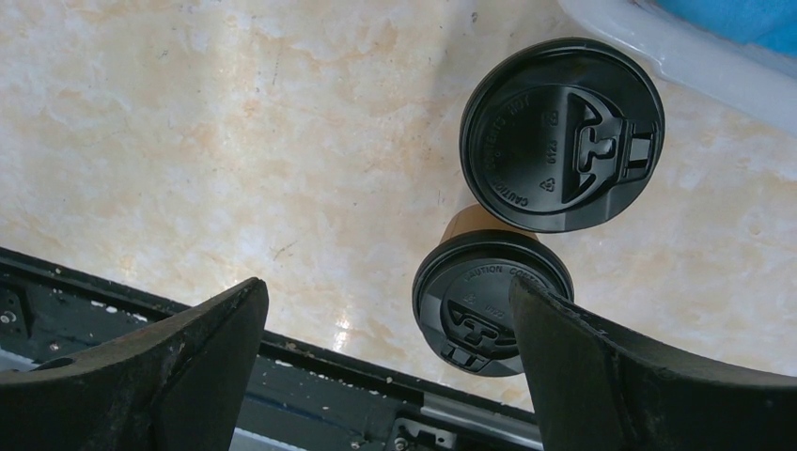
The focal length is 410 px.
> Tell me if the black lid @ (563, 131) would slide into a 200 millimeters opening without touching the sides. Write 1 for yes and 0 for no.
1
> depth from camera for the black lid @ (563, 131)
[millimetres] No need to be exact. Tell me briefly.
I'd estimate 176 millimeters.
